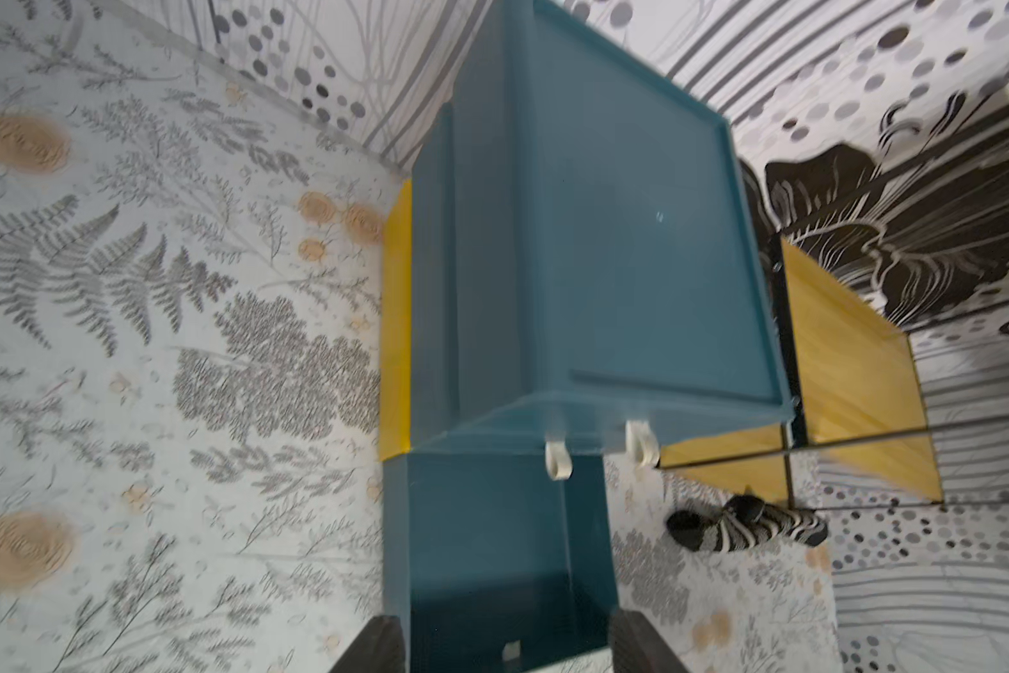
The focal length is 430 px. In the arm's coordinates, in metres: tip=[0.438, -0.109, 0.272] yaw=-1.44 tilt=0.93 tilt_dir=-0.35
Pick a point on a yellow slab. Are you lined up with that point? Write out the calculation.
Yellow slab: at (396, 244)
Where the gripper would land, going straight down: (305, 568)
Error right in the image ≈ 0.032 m
Error up in the image ≈ 0.234 m
Image right, in the arm's axes = (cos(yaw), sin(yaw)) = (cos(-1.44), sin(-1.44)) = (0.130, -0.991)
Image up, in the arm's axes = (-sin(yaw), cos(yaw)) = (0.991, 0.130)
Move = error right × image right + error up × image up = 0.032 × (0.130, -0.991) + 0.234 × (0.991, 0.130) = (0.236, -0.001) m
Goal = tip + move = (0.438, -0.109) + (0.236, -0.001) = (0.674, -0.110) m
Distance to move = √(0.236² + (-0.001)²) = 0.236 m
Lined up (within 0.02 m)? 0.236 ≥ 0.02, so no
